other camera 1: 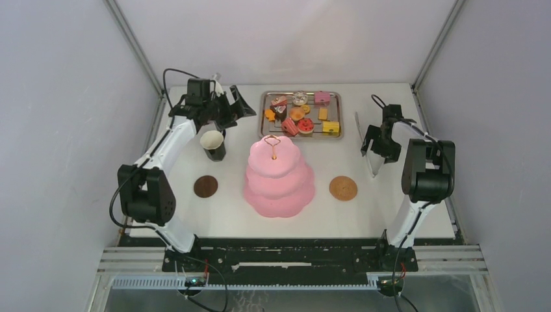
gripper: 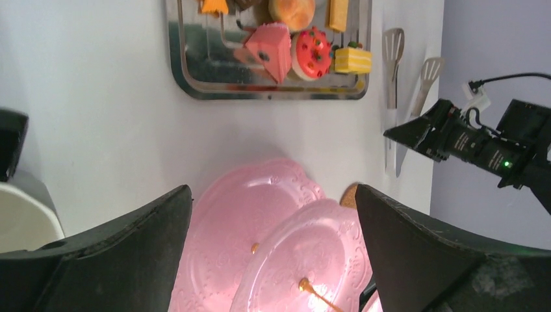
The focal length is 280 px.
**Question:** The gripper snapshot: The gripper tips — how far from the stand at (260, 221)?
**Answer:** 25.2 cm

